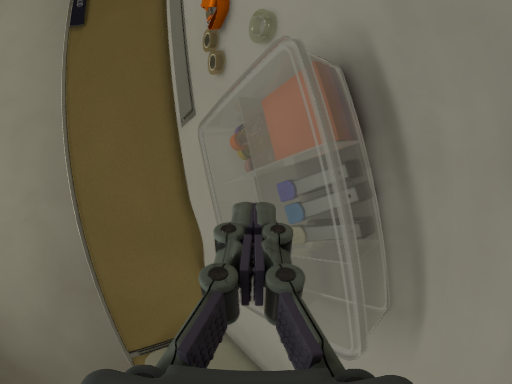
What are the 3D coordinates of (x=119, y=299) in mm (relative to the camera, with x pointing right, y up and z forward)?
(-375, -295, 580)

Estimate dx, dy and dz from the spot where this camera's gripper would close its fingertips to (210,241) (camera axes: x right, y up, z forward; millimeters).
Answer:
(-107, -95, 447)

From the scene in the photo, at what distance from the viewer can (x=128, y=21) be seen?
1.866 ft

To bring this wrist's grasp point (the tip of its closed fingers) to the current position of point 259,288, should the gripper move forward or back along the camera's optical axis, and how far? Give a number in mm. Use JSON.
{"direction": "back", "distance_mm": 40}

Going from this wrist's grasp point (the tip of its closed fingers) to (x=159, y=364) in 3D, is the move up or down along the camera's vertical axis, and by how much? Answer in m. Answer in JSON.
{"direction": "down", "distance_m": 0.030}

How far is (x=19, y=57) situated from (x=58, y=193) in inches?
34.09

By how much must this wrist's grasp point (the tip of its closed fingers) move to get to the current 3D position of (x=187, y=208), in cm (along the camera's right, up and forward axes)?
(-19.0, -2.3, 54.9)

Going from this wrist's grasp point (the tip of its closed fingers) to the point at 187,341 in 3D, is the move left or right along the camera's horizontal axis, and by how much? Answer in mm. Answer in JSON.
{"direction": "left", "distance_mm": 19}

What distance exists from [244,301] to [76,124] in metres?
0.661

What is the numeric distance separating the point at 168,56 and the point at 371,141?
2.232 feet

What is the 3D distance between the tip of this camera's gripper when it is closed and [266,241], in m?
0.028

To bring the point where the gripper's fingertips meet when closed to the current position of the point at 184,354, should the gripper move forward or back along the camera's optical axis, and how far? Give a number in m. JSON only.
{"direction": "back", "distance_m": 0.079}

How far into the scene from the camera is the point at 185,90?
0.537 m

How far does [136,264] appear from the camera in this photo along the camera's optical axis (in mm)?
610

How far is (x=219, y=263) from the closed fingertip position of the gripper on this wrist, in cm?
4.5

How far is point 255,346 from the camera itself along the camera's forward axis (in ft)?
1.621

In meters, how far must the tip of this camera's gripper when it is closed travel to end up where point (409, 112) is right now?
0.137

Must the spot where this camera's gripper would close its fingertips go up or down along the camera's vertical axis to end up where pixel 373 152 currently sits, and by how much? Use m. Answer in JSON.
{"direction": "up", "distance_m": 0.055}

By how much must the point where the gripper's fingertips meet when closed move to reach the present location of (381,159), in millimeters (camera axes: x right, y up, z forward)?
(100, 48, 43)

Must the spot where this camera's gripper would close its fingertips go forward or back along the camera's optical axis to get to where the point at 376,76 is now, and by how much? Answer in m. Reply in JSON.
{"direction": "forward", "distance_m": 0.028}
